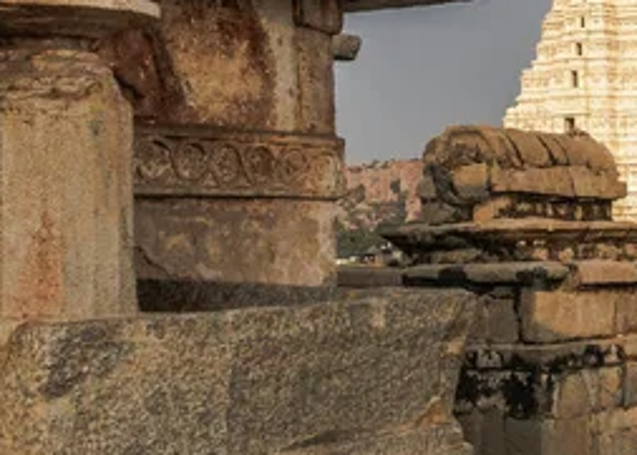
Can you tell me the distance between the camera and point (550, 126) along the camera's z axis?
37.6 meters

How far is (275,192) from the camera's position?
5.63 meters

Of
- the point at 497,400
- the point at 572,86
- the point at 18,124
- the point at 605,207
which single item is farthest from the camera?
the point at 572,86

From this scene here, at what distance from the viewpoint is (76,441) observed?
2483 millimetres

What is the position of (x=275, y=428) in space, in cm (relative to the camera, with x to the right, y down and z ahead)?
(-7, 35, 287)

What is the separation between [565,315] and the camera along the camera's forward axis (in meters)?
8.51

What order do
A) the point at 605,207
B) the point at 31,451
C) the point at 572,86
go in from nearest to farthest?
the point at 31,451 → the point at 605,207 → the point at 572,86

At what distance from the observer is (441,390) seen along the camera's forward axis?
10.7 ft

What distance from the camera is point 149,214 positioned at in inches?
202

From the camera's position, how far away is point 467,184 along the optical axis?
364 inches

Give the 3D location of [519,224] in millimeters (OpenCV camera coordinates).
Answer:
(1107, -14, 9162)

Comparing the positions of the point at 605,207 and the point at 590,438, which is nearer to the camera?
the point at 590,438

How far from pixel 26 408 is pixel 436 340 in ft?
3.34

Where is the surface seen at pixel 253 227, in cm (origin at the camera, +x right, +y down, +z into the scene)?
(-22, 0, 554)

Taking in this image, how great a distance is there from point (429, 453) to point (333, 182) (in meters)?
2.70

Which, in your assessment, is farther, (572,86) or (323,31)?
(572,86)

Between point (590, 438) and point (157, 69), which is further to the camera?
point (590, 438)

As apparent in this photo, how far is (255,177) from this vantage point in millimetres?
5549

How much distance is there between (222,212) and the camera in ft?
17.8

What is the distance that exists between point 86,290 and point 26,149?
283 millimetres

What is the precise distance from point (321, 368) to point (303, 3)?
294 cm

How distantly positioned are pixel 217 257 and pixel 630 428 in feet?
13.6

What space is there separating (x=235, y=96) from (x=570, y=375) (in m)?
3.57
